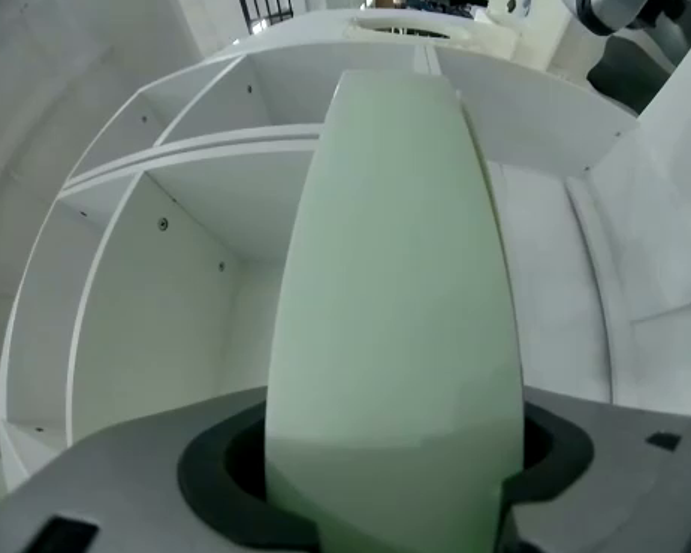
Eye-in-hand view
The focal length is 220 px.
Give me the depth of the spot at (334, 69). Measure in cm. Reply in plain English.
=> Somewhere near 31.2 cm.
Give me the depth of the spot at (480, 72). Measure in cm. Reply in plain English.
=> Somewhere near 26.2 cm.
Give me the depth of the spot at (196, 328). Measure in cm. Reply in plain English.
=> Somewhere near 30.2 cm.
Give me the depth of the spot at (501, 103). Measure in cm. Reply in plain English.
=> Somewhere near 30.1 cm.
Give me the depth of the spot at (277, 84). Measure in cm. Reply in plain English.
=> Somewhere near 34.8 cm.
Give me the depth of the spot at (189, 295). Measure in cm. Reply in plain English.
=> Somewhere near 29.0 cm.
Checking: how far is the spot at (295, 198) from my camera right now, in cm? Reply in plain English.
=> Maybe 23.2 cm.
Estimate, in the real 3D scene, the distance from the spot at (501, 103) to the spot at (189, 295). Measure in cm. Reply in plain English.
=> Estimated: 61.9 cm.
